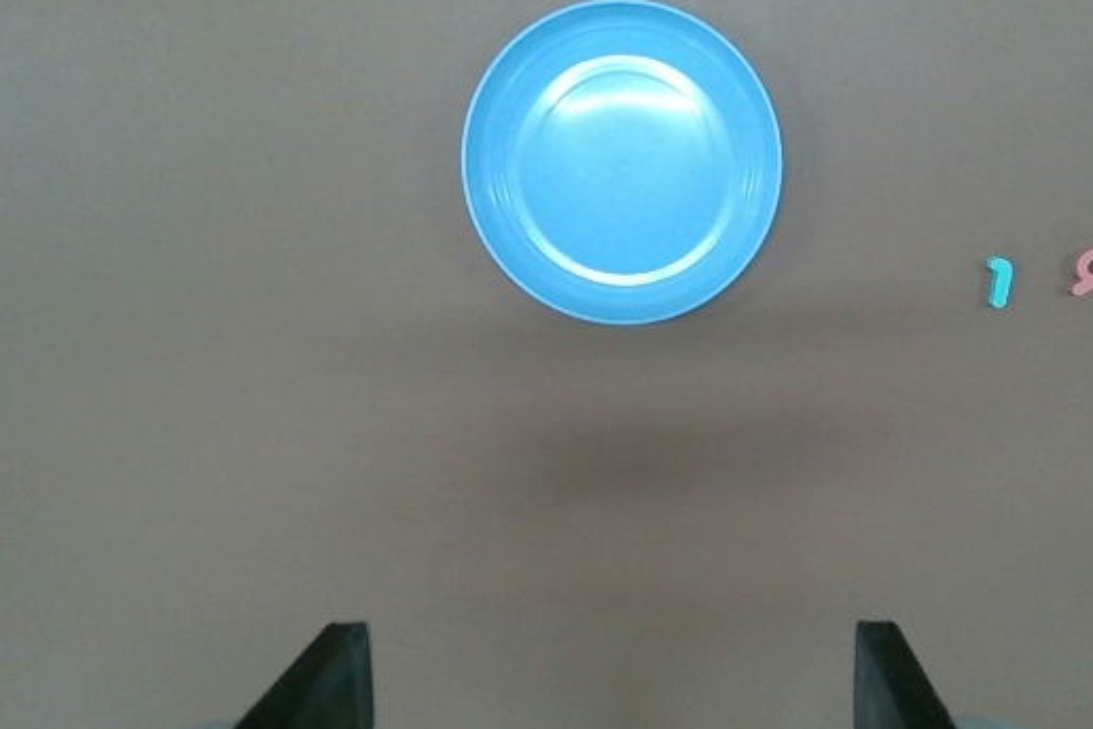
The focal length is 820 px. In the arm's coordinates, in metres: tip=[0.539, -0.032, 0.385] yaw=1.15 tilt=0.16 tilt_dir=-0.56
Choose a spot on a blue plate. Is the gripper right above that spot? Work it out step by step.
Blue plate: pixel (621, 134)
Where the gripper would land: (664, 280)
Error right in the image ≈ -0.025 m
Error up in the image ≈ 0.093 m
Image right, in the arm's axes = (cos(yaw), sin(yaw)) = (cos(1.15), sin(1.15)) = (0.408, 0.913)
Image up, in the arm's axes = (-sin(yaw), cos(yaw)) = (-0.913, 0.408)
Move = error right × image right + error up × image up = -0.025 × (0.408, 0.913) + 0.093 × (-0.913, 0.408) = (-0.095, 0.015) m
Target = tip + move = (0.539, -0.032) + (-0.095, 0.015) = (0.444, -0.017) m
Distance to move = √((-0.095)² + 0.015²) = 0.096 m
Lined up (within 0.02 m)? 0.096 ≥ 0.02, so no
